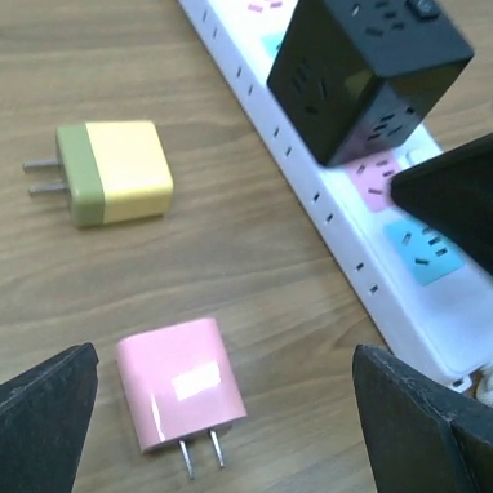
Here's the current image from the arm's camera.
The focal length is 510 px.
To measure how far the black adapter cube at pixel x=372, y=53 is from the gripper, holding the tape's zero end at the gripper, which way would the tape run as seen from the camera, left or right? right
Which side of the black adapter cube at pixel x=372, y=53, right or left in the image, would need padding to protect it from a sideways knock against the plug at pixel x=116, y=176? left
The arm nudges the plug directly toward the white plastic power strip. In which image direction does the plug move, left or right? right
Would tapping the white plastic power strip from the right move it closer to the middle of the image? yes
